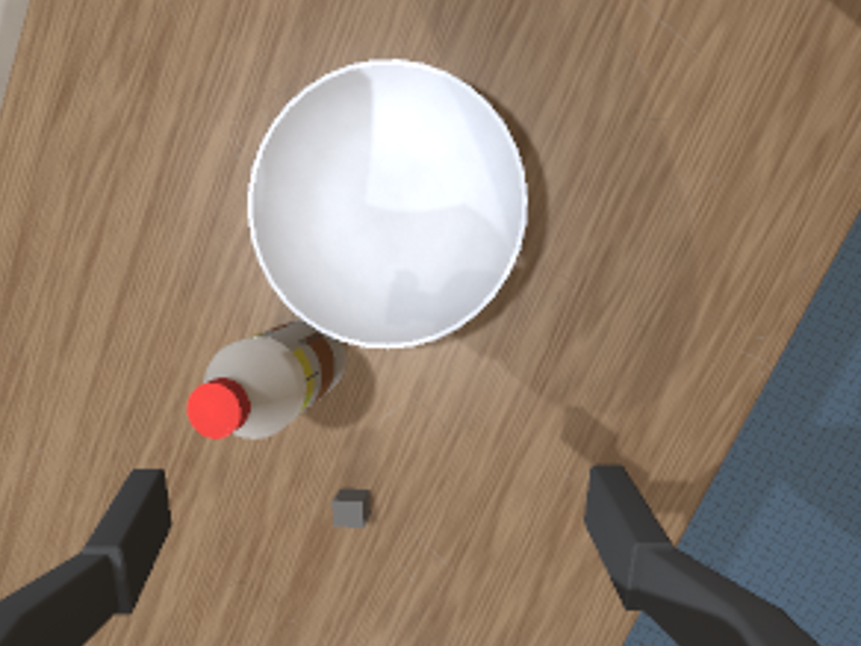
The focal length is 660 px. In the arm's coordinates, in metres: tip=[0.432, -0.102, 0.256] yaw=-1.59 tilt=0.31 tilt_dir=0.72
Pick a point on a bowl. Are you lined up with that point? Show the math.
Bowl: at (387, 205)
Going straight down, the gripper lands at: (473, 323)
Offset right in the picture ~ -0.061 m
Offset up in the picture ~ 0.083 m
Picture right, in the arm's axes = (cos(yaw), sin(yaw)) = (cos(-1.59), sin(-1.59)) = (-0.019, -1.000)
Picture up, in the arm's axes = (-sin(yaw), cos(yaw)) = (1.000, -0.019)
Move = offset right * picture right + offset up * picture up = -0.061 * (-0.019, -1.000) + 0.083 * (1.000, -0.019) = (0.084, 0.059) m
New position = tip + move = (0.432, -0.102) + (0.084, 0.059) = (0.516, -0.043) m
Distance to move = sqrt(0.084**2 + 0.059**2) = 0.103 m
Lined up (within 0.02 m)? 0.103 >= 0.02, so no
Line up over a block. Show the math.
Block: at (352, 508)
Going straight down, the gripper lands at: (473, 323)
Offset right in the picture ~ -0.083 m
Offset up in the picture ~ -0.135 m
Picture right, in the arm's axes = (cos(yaw), sin(yaw)) = (cos(-1.59), sin(-1.59)) = (-0.019, -1.000)
Picture up, in the arm's axes = (-sin(yaw), cos(yaw)) = (1.000, -0.019)
Move = offset right * picture right + offset up * picture up = -0.083 * (-0.019, -1.000) + (-0.135) * (1.000, -0.019) = (-0.133, 0.086) m
New position = tip + move = (0.432, -0.102) + (-0.133, 0.086) = (0.299, -0.016) m
Distance to move = sqrt((-0.133)**2 + 0.086**2) = 0.158 m
Lined up already (within 0.02 m)? 0.158 >= 0.02, so no
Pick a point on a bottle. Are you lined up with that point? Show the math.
Bottle: at (266, 381)
Going straight down, the gripper lands at: (473, 323)
Offset right in the picture ~ -0.106 m
Offset up in the picture ~ -0.019 m
Picture right, in the arm's axes = (cos(yaw), sin(yaw)) = (cos(-1.59), sin(-1.59)) = (-0.019, -1.000)
Picture up, in the arm's axes = (-sin(yaw), cos(yaw)) = (1.000, -0.019)
Move = offset right * picture right + offset up * picture up = -0.106 * (-0.019, -1.000) + (-0.019) * (1.000, -0.019) = (-0.017, 0.106) m
New position = tip + move = (0.432, -0.102) + (-0.017, 0.106) = (0.415, 0.004) m
Distance to move = sqrt((-0.017)**2 + 0.106**2) = 0.107 m
Lined up (within 0.02 m)? 0.107 >= 0.02, so no
